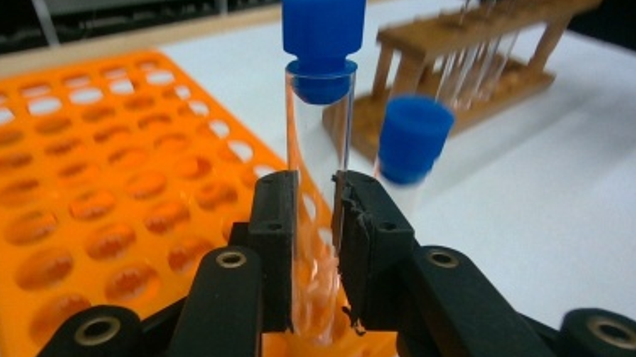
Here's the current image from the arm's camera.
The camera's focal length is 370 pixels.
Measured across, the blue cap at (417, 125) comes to 14mm.
